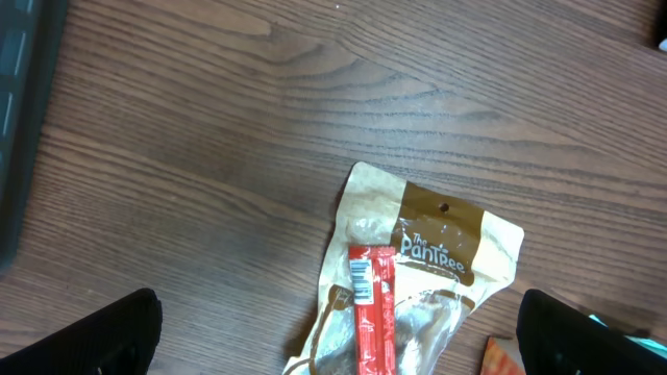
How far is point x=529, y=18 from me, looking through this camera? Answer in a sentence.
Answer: I'd say 25.4 cm.
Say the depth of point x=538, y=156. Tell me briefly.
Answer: 27.1 cm, roughly.
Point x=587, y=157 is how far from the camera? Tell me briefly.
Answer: Roughly 27.3 cm.
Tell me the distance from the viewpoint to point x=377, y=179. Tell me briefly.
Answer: Approximately 26.2 cm.
